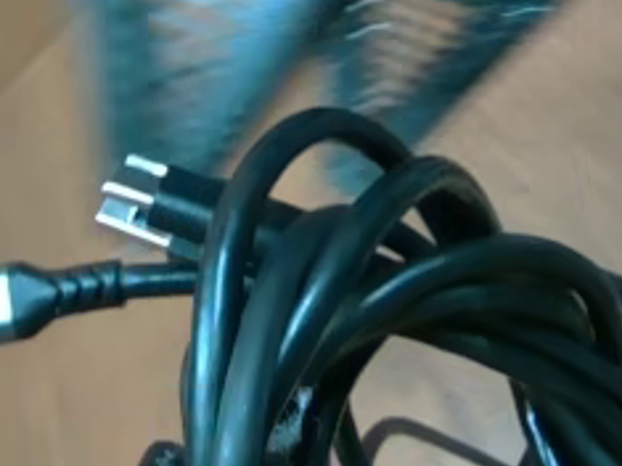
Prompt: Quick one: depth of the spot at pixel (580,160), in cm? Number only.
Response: 47.2

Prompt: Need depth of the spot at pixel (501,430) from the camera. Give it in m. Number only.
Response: 0.447

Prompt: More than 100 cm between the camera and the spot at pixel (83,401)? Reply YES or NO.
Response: NO

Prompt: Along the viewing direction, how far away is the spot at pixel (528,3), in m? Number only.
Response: 0.210

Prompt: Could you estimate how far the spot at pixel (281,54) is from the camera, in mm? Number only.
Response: 131

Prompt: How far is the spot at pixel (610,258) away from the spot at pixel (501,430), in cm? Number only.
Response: 10.2

